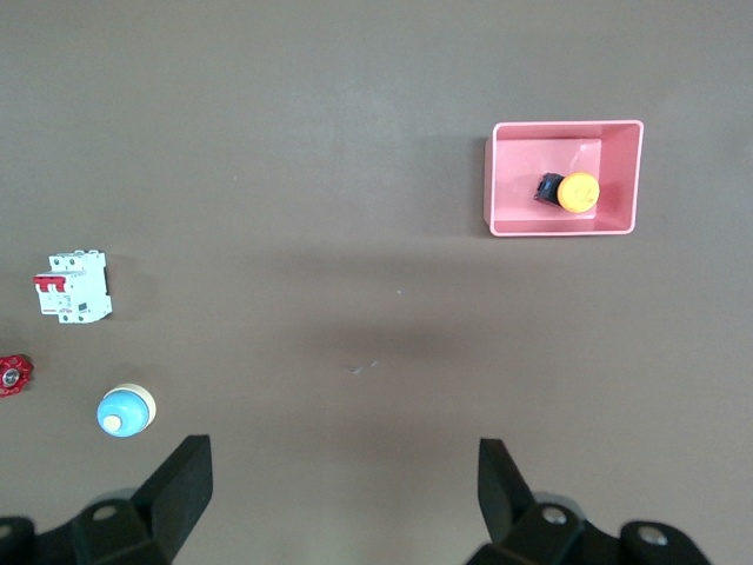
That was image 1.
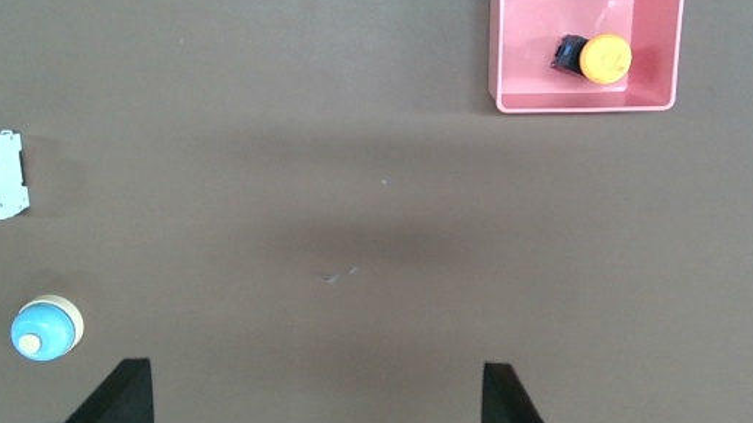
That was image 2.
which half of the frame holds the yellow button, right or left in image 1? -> right
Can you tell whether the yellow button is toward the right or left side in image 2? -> right
